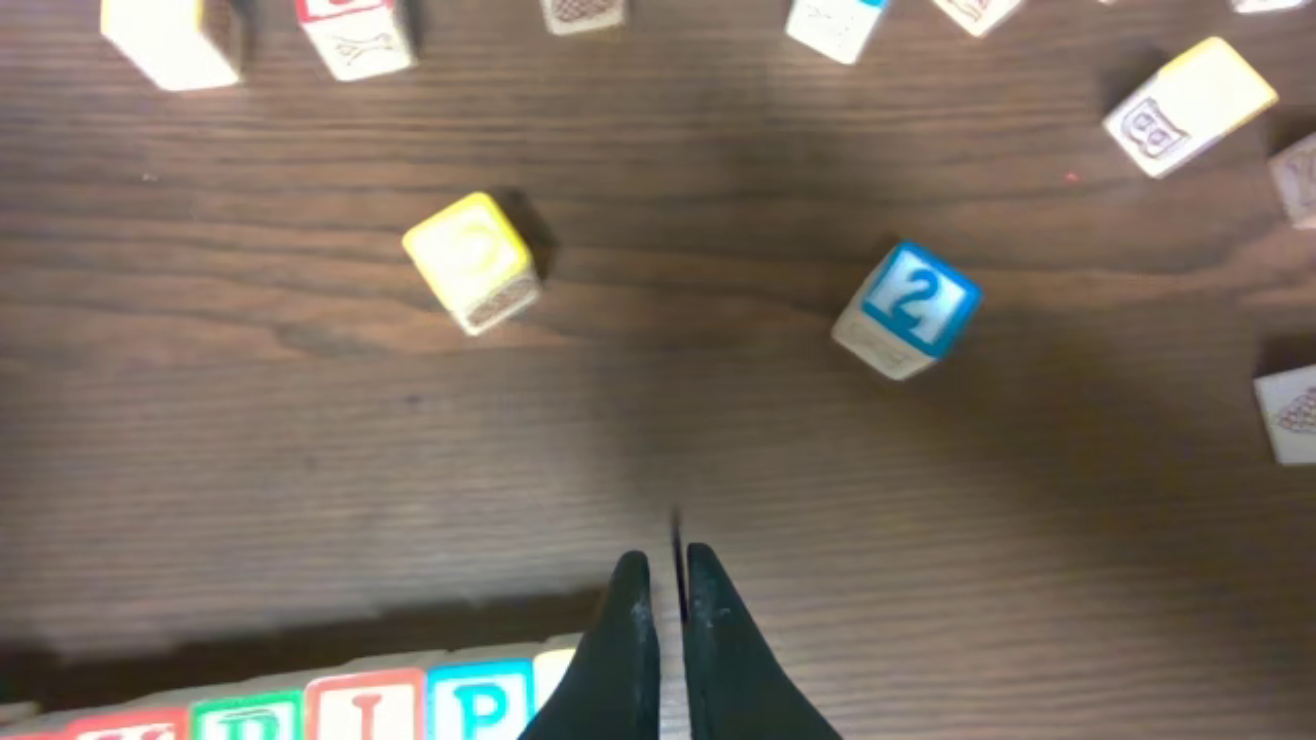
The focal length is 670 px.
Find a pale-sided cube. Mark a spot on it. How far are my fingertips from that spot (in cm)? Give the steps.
Where the fingertips would meet: pixel (650, 612), depth: about 9.5 cm
Pale-sided cube: pixel (911, 309), depth: about 20.7 cm
Forward = object depth - fingertip depth = 20.7 - 9.5 = 11.2 cm
Right of the fingertips: about 8.1 cm
Down from the fingertips: about -5.3 cm
Distance = sqrt(forward^2 + right^2 + down^2) = sqrt(11.2^2 + 8.1^2 + (-5.3)^2) = 14.8 cm
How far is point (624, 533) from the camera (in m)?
0.22
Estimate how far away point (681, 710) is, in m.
0.07
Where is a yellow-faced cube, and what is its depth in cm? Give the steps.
Position in the image: (463, 245)
Opposite edges: (441, 211), (511, 316)
Size in pixels = sqrt((511 - 441)^2 + (316 - 211)^2) = 126 px
Actual size: about 4.1 cm
Depth = focal length * actual size / size in pixels = 670 * 4.1 / 126 = 21.8 cm
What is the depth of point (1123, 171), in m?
0.26
